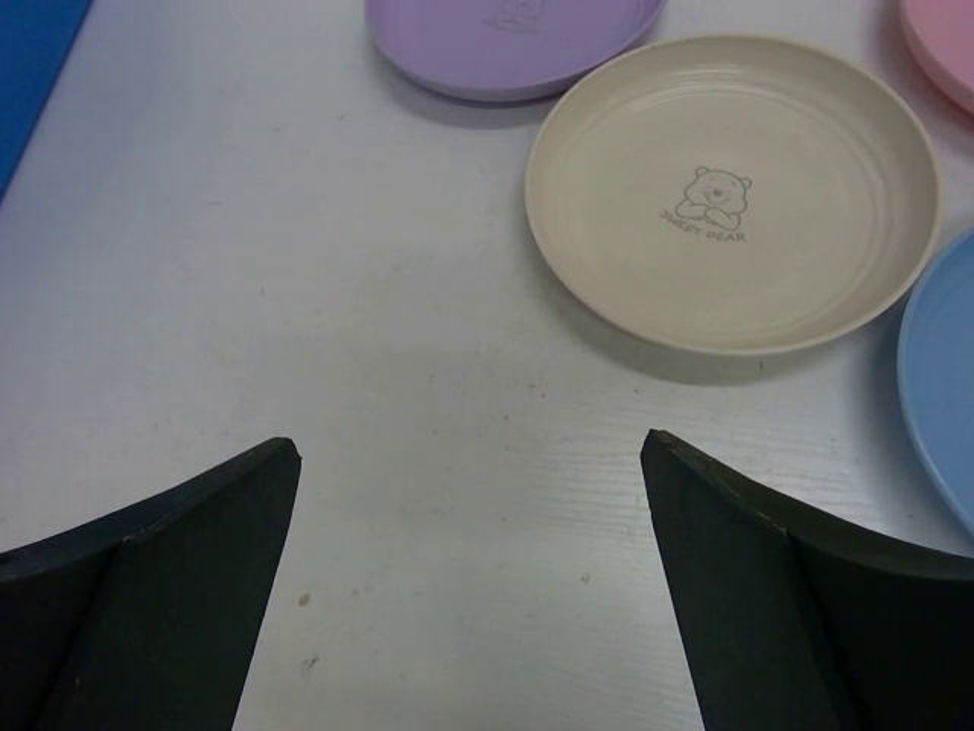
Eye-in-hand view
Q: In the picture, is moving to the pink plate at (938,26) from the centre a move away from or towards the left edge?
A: Away from.
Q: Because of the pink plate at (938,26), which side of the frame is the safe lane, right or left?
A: Left.
